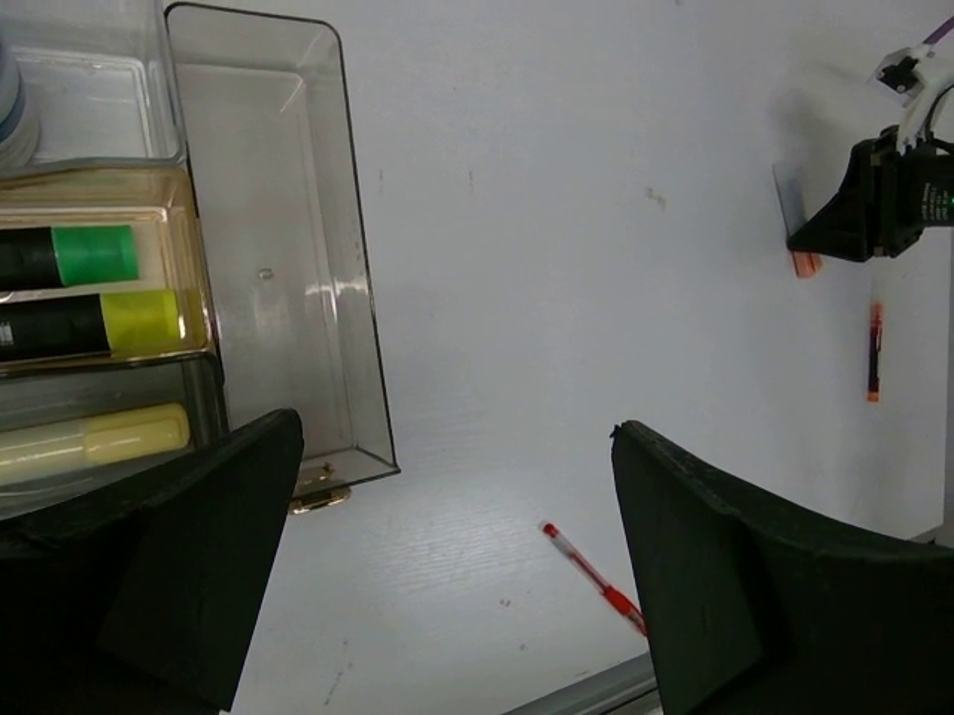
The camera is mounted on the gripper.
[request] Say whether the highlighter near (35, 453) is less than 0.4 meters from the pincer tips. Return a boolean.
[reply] true
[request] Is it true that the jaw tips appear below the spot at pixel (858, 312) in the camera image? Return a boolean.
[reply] True.
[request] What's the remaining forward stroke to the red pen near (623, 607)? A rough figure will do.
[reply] 7 centimeters more.
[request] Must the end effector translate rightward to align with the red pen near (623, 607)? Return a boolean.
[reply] true
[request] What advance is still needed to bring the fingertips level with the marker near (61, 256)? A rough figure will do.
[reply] 12 centimeters along the approach axis.
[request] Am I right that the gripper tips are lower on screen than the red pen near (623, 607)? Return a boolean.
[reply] False.
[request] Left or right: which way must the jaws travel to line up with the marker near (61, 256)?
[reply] From what I can see, left.
